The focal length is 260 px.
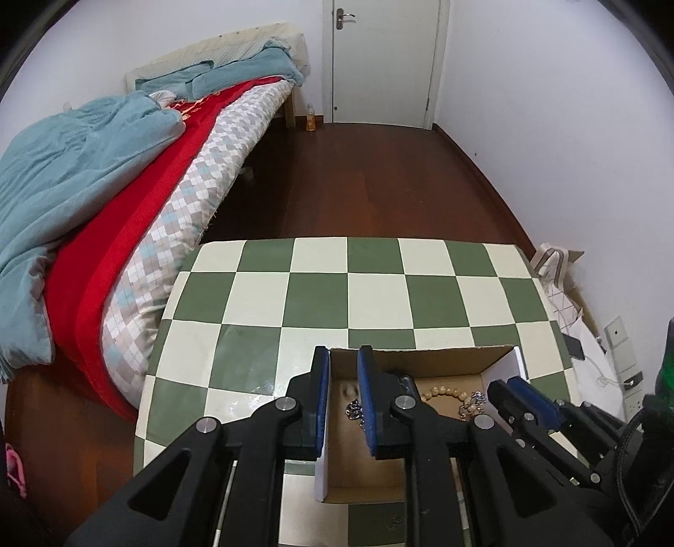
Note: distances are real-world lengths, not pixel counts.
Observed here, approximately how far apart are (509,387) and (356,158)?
157.5 centimetres

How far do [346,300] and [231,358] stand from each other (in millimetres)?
153

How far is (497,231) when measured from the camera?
1107 millimetres

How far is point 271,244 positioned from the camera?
0.367 metres

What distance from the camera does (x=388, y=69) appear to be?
4.812 ft

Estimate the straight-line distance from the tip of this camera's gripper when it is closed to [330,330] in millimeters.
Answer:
160

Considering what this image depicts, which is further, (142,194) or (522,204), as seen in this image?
(522,204)

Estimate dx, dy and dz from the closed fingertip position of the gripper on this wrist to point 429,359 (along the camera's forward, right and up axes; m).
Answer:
(0.084, 0.081, -0.031)

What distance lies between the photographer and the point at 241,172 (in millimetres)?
1270

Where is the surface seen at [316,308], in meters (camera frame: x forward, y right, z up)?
(0.305, -0.026, -0.027)

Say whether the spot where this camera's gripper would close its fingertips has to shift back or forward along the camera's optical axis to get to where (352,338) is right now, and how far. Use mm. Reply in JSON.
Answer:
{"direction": "forward", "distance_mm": 152}

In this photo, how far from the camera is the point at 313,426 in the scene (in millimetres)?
68

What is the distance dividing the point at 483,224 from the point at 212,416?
1333 mm

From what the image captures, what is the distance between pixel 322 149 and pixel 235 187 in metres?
0.646

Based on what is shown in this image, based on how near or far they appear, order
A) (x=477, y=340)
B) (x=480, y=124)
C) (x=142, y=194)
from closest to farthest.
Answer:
(x=477, y=340), (x=142, y=194), (x=480, y=124)

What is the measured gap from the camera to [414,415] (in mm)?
69

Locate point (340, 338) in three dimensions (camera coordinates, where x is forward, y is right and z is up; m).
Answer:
(0.282, 0.001, -0.059)

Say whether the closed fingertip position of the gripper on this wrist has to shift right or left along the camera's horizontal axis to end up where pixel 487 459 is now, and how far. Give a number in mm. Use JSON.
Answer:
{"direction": "right", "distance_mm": 38}

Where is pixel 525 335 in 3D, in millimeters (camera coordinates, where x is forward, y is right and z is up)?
(281, 253, -68)

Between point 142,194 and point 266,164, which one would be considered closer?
point 142,194

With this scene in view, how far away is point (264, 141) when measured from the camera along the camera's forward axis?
1648 mm

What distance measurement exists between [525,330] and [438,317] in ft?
0.451

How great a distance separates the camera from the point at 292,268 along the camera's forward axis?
341 millimetres

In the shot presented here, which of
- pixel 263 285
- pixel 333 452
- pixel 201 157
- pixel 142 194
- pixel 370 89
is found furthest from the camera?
pixel 370 89

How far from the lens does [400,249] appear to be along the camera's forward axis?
36.5 centimetres

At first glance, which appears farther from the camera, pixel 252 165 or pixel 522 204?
pixel 252 165

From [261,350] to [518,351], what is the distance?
265 millimetres
